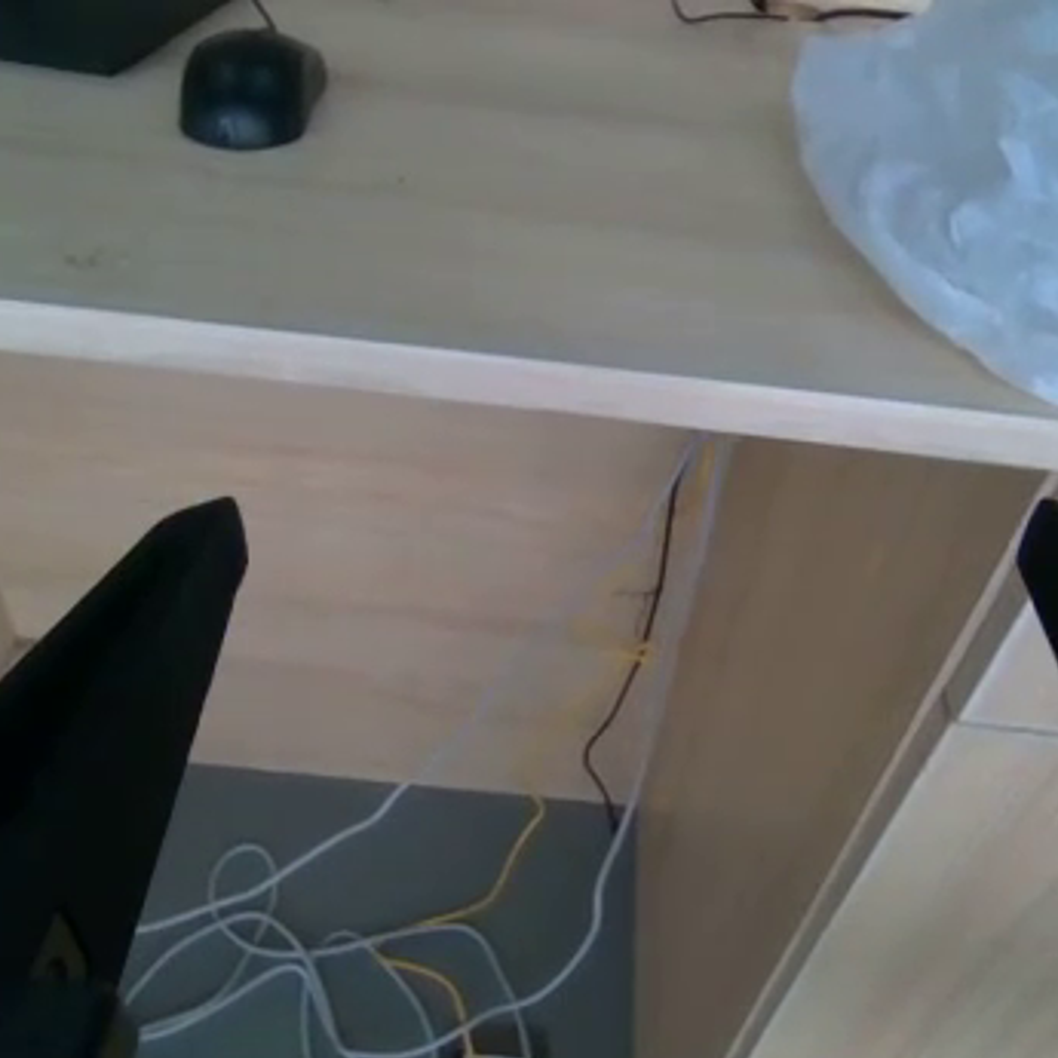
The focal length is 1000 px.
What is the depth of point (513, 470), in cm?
102.9
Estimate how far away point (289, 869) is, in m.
1.274
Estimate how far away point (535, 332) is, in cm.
36.9
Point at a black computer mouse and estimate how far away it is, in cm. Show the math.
Position in the image: (256, 75)
Edges: (182, 90), (320, 90)
Apparent span = 320 - 182 = 138 px
True span ≈ 6.5 cm
Depth = focal length * true span / apparent span = 1000 * 6.5 / 138 = 47.1 cm
